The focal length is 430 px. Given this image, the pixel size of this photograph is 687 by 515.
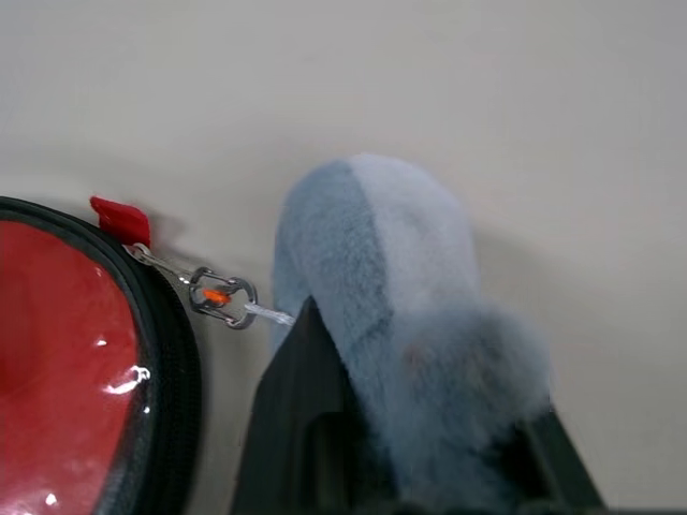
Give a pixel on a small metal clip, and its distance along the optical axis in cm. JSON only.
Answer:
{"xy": [220, 293], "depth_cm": 14.1}

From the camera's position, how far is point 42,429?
124mm

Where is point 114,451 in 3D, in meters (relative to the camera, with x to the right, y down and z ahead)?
(-0.063, 0.055, 0.119)

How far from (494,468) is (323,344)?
29mm

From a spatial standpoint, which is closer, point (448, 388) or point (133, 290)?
point (448, 388)

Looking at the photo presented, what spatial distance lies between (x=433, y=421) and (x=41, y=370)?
0.419 ft

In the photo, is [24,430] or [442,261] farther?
[24,430]

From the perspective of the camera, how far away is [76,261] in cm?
13.9

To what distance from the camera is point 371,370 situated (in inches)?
2.43

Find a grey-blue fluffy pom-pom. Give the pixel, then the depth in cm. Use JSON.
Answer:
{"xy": [397, 279], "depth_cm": 6.8}

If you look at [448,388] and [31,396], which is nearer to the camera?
[448,388]

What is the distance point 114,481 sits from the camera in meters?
0.115

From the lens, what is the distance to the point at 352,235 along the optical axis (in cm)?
7.5

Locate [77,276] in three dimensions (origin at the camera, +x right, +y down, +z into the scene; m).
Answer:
(-0.085, 0.006, 0.137)

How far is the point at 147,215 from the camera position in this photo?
15.9 cm

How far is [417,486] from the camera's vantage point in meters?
0.057

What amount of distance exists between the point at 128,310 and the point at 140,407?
0.097ft

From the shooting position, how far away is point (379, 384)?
0.061m

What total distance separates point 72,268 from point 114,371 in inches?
1.53
